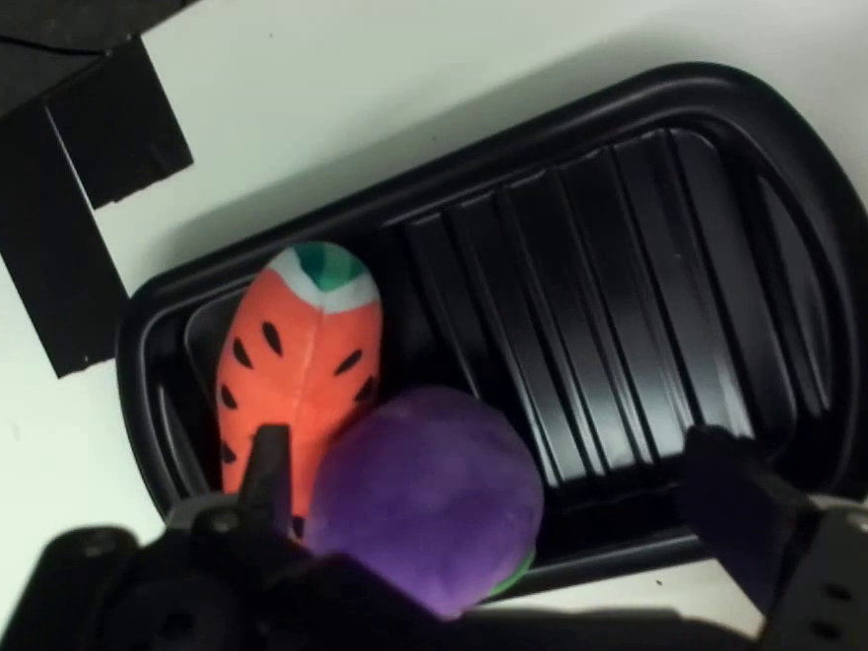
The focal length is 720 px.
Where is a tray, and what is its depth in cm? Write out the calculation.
Position in the image: (622, 259)
Edges: (437, 160), (591, 579)
Size in the image = sqrt((591 - 437)^2 + (579 - 160)^2) = 446 px
True size ≈ 15.5 cm
Distance from the camera = focal length * true size / size in the image = 720 * 15.5 / 446 = 25.0 cm
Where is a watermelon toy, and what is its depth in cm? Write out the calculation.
Position in the image: (298, 365)
Edges: (224, 348), (374, 400)
Size in the image = sqrt((374 - 224)^2 + (400 - 348)^2) = 159 px
True size ≈ 5.3 cm
Distance from the camera = focal length * true size / size in the image = 720 * 5.3 / 159 = 24.0 cm
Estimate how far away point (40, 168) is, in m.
0.30
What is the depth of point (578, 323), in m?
0.26
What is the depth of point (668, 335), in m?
0.25
